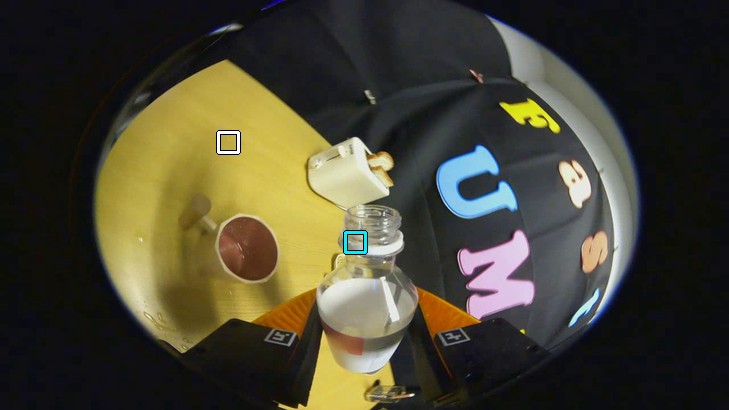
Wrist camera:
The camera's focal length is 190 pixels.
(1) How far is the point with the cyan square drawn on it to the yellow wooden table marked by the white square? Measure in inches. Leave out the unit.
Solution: 14.6
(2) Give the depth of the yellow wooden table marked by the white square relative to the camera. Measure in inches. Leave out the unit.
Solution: 10.5
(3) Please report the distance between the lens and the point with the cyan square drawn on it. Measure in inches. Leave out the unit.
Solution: 3.6
